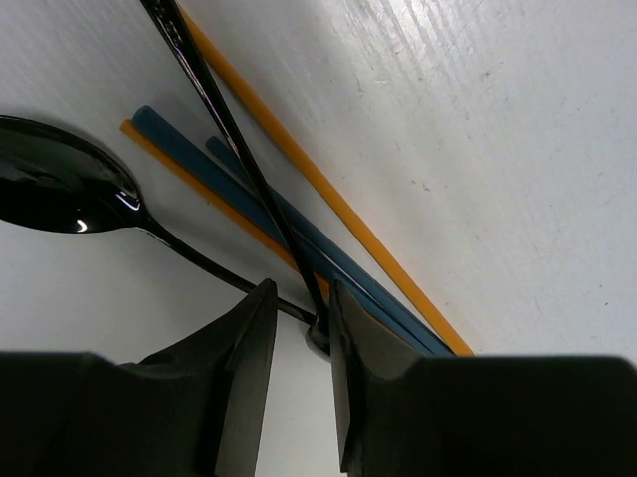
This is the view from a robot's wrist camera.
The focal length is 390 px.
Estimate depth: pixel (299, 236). I'd estimate 144 mm.
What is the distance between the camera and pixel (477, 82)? 120 mm from the camera.
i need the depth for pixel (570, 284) Pixel (570, 284) sits about 174 mm away.
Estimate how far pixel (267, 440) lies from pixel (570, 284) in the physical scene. 180 mm
